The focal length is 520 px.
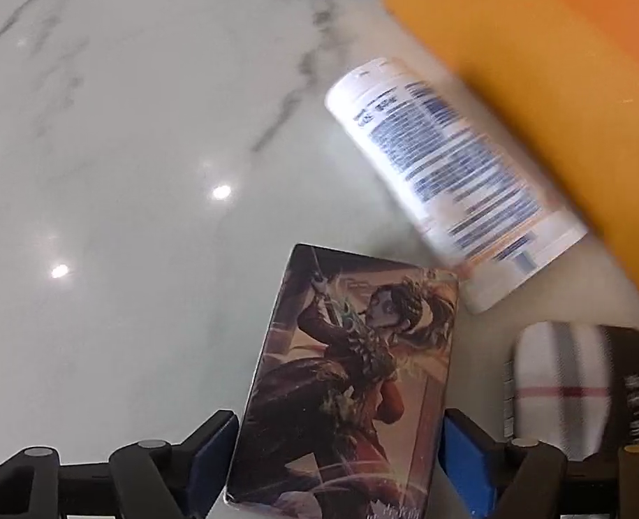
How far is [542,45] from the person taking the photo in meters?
0.181

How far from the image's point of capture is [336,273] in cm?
15.3

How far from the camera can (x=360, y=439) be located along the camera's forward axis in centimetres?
12.7

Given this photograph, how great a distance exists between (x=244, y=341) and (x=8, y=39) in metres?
0.285

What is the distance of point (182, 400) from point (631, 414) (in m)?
0.149

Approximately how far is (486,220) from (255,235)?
0.290ft

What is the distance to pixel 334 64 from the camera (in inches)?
9.99

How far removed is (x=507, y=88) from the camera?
21.4 centimetres

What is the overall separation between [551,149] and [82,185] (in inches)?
8.11

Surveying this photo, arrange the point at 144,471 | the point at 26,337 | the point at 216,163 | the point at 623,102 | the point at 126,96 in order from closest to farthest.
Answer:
1. the point at 144,471
2. the point at 623,102
3. the point at 26,337
4. the point at 216,163
5. the point at 126,96

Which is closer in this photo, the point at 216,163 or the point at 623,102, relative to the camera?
the point at 623,102

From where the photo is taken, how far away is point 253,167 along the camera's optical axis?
218 millimetres

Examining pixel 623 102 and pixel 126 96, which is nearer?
pixel 623 102

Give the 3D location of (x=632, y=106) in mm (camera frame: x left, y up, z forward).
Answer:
(-107, 55, 152)

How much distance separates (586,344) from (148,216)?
0.567 ft

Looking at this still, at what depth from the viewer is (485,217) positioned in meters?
0.189

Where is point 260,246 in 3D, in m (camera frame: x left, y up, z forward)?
(0.022, 0.005, 0.198)

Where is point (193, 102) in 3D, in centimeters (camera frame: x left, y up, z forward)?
(6.1, 7.7, 24.1)

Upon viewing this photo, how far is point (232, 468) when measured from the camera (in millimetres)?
122

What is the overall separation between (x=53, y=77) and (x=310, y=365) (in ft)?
0.775

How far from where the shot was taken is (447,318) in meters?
0.142

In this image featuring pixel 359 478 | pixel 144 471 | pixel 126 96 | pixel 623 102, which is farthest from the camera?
pixel 126 96

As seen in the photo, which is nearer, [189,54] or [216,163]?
[216,163]
